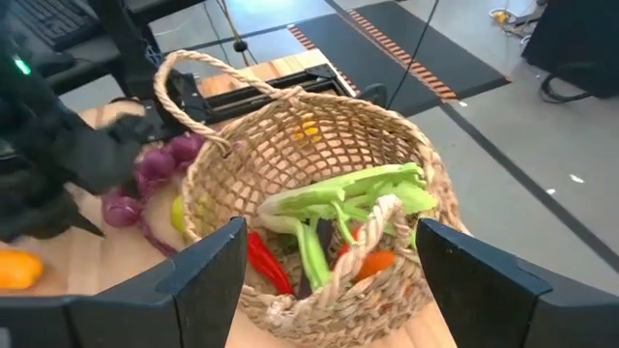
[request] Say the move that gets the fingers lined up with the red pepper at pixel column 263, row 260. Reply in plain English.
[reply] 0.072 meters to the left and 0.220 meters down in the tool frame.
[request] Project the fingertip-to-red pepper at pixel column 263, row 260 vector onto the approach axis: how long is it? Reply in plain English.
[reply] 0.287 meters along the approach axis.
